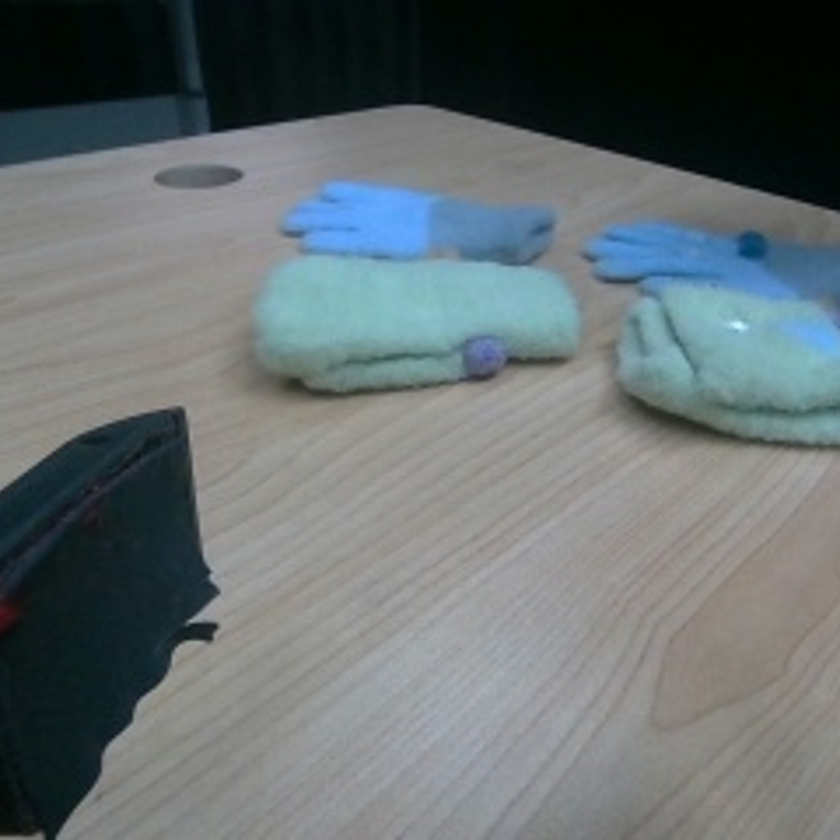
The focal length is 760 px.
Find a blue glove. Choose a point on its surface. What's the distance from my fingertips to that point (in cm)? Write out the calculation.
Where the fingertips would meet: pixel (544, 471), depth: about 11.4 cm
Blue glove: pixel (369, 218), depth: about 36.6 cm
Ahead = object depth - fingertip depth = 36.6 - 11.4 = 25.2 cm
Right of the fingertips: about -6.3 cm
Down from the fingertips: about -10.5 cm
Distance = sqrt(ahead^2 + right^2 + down^2) = sqrt(25.2^2 + (-6.3)^2 + (-10.5)^2) = 28.0 cm
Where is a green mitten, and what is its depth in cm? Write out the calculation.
Pixel: (369, 323)
Edges: (257, 323), (579, 323)
Size in pixels = 579 - 257 = 322 px
Actual size: about 10.9 cm
Depth = focal length * actual size / size in pixels = 760 * 10.9 / 322 = 25.7 cm
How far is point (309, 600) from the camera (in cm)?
17.3
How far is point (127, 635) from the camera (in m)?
0.07
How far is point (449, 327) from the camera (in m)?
0.26
